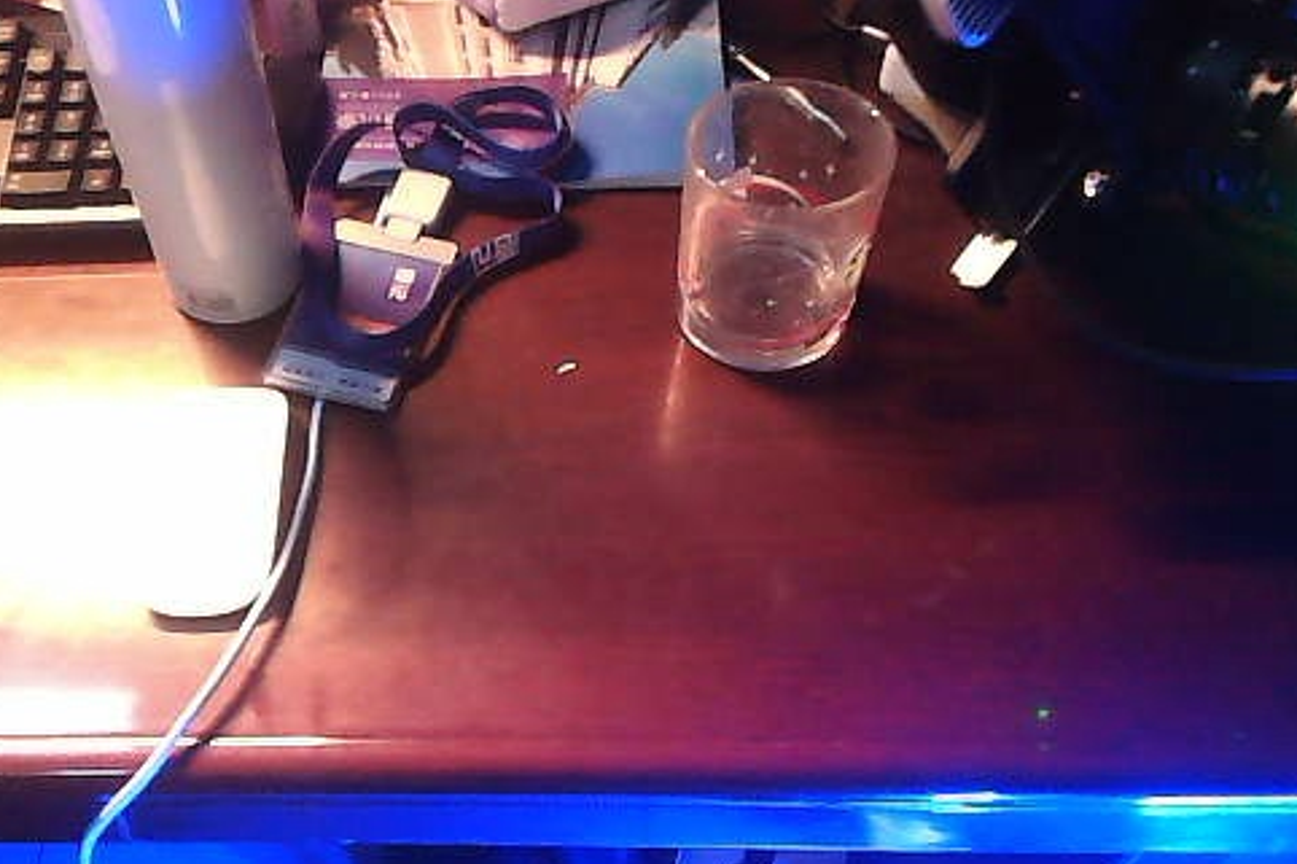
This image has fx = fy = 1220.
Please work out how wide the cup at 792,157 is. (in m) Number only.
0.07
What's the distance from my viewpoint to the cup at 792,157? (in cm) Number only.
48
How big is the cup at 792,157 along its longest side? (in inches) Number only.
4
